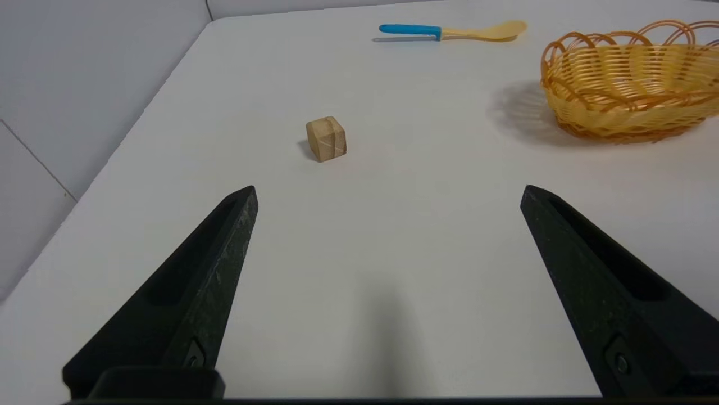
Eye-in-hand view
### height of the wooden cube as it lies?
Its top is 0.028 meters up.

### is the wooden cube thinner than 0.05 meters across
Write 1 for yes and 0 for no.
1

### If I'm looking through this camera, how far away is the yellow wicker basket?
I'd estimate 0.325 meters.

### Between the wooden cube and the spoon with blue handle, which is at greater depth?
The spoon with blue handle lies farther out.

